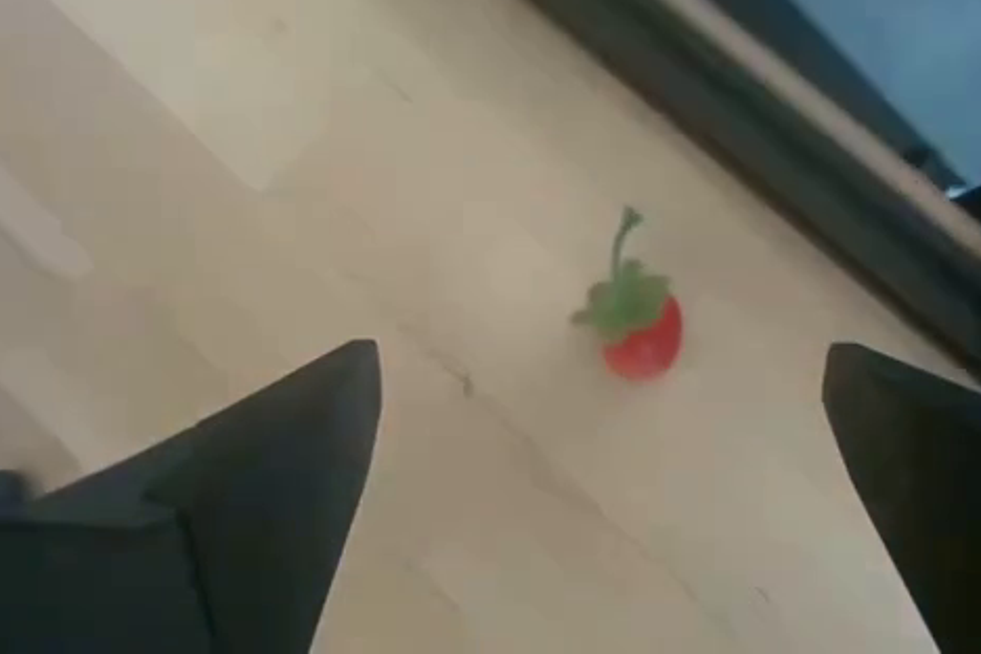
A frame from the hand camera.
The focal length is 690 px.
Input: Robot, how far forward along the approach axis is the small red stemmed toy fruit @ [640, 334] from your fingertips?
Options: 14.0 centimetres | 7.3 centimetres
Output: 7.3 centimetres
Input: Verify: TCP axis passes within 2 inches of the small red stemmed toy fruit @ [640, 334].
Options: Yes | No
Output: Yes
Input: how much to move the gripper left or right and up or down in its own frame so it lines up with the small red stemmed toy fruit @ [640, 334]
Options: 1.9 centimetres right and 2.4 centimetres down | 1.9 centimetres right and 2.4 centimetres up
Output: 1.9 centimetres right and 2.4 centimetres down
